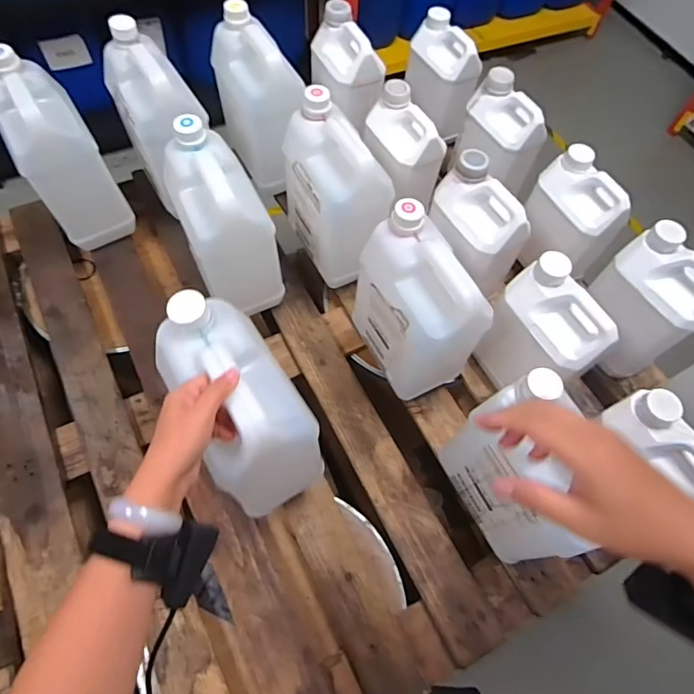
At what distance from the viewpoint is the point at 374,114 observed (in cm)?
88.8

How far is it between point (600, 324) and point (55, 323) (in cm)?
90.5

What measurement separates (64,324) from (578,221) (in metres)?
0.935

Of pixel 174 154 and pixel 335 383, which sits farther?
pixel 335 383

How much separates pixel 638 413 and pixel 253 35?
2.726 ft

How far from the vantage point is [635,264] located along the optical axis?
0.717m

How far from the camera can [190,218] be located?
27.29 inches

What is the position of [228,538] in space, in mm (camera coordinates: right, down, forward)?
(-180, 291, 715)

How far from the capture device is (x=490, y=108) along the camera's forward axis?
896mm

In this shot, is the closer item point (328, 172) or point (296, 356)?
point (328, 172)

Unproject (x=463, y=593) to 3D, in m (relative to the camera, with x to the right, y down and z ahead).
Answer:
(0.172, 0.363, 0.694)

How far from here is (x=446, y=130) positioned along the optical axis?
1040 millimetres

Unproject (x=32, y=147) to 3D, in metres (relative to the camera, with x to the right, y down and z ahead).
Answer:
(-0.486, -0.308, 0.728)

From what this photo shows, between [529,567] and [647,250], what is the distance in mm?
512

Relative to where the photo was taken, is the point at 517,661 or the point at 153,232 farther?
the point at 153,232

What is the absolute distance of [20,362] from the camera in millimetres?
831

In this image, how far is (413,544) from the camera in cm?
72.0

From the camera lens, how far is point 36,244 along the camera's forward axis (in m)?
0.942

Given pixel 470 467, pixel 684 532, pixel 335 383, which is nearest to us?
pixel 684 532

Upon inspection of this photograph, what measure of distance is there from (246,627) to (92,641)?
0.397m

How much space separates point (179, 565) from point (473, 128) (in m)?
0.909

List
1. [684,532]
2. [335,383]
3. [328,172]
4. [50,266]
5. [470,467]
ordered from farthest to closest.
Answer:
[50,266]
[335,383]
[328,172]
[470,467]
[684,532]

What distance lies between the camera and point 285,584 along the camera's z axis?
72.0 centimetres
